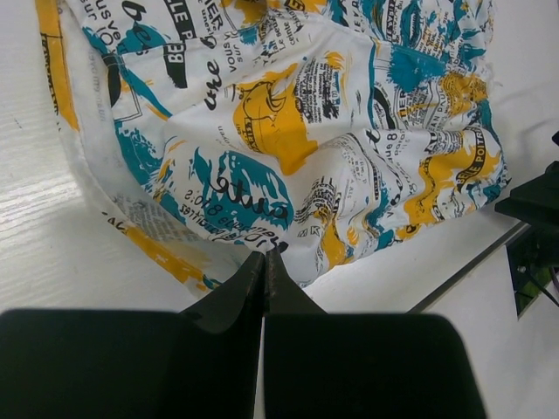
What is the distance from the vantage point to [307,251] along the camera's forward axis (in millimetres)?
205

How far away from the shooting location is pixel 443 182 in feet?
1.355

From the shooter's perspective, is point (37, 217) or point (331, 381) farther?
point (37, 217)

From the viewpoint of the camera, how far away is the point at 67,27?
22.9 centimetres

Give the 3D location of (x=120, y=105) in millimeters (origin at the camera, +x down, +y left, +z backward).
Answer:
(-77, 115, -245)

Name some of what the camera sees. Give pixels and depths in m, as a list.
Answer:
- shorts (297, 140): 0.312 m

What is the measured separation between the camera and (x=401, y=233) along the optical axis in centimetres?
38.1

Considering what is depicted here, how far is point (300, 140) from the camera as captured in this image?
1.033 ft

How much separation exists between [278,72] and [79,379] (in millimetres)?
299

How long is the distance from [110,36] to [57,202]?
120 mm

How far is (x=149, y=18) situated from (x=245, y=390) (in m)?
0.266

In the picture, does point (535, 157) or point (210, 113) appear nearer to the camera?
point (210, 113)

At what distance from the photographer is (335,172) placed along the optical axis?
26.2cm

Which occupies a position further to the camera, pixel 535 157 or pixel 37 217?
pixel 535 157

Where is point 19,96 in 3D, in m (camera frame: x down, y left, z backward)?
(-0.074, 0.165, -0.215)

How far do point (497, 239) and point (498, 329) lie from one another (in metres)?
0.133

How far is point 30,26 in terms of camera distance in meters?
0.218

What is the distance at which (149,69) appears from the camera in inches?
9.97
